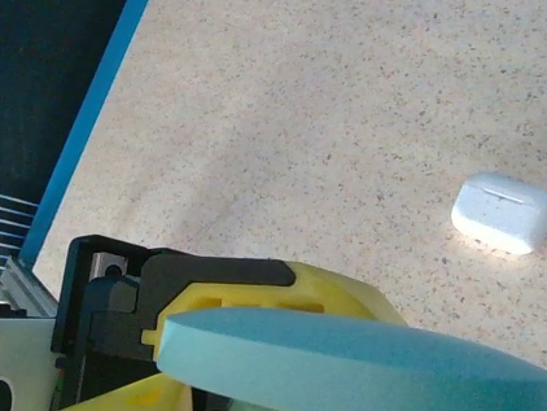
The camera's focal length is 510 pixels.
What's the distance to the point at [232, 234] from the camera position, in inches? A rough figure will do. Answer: 19 in
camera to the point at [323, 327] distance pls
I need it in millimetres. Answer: 76 mm
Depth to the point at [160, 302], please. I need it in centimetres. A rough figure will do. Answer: 12 cm
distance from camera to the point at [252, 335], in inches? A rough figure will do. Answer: 3 in
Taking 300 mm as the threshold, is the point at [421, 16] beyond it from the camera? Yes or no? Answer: yes
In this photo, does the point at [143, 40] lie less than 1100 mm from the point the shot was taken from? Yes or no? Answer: yes
